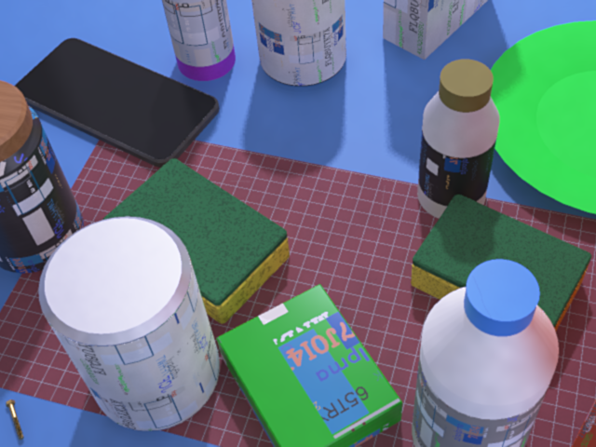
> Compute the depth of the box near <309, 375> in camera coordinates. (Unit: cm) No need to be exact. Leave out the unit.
47
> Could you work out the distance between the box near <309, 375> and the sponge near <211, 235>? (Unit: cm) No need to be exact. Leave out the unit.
11
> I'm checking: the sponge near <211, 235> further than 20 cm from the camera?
Yes.
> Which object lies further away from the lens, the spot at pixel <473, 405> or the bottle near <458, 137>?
bottle near <458, 137>
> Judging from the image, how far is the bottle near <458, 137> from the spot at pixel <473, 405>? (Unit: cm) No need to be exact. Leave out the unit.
18
